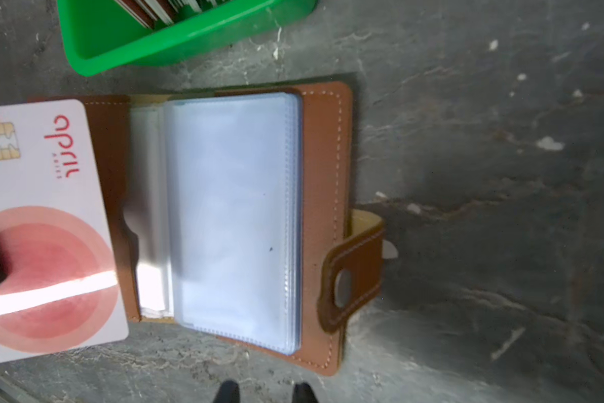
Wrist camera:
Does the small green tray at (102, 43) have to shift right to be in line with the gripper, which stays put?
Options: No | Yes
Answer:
Yes
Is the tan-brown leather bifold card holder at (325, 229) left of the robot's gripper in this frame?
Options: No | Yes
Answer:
No
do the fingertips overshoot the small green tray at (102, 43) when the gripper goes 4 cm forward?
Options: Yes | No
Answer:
No
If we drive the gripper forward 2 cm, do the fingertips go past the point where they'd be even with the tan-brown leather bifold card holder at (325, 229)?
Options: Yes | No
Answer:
No
